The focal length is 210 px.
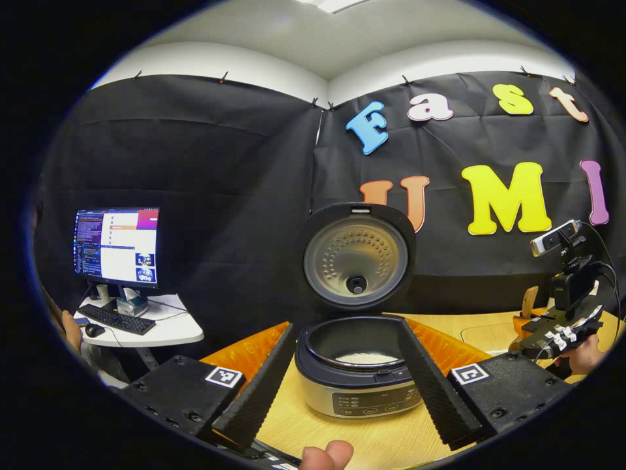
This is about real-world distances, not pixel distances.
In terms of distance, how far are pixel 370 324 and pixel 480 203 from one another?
58.7cm

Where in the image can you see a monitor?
(117,247)

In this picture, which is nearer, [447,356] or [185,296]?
[447,356]

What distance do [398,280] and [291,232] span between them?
0.705 metres

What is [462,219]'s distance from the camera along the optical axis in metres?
0.578

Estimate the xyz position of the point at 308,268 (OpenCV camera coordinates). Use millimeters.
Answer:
(-9, 65, 349)

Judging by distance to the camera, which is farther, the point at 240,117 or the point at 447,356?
the point at 240,117

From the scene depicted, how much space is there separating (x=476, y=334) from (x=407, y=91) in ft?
3.999

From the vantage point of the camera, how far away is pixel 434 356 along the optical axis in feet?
0.250

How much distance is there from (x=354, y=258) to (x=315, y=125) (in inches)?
43.23

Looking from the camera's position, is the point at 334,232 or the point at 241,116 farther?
the point at 241,116

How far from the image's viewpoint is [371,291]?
1.188 ft

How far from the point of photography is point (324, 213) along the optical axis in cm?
31.6

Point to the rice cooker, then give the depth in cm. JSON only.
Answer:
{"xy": [358, 391], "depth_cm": 15.8}

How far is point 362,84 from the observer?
3.564 ft

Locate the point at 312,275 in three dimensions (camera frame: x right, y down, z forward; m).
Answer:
(-0.002, 0.079, 0.354)

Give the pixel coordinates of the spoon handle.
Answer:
(527, 302)

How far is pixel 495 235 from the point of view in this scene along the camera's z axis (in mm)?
486

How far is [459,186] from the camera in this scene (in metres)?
0.587

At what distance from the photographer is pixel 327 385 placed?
171 mm
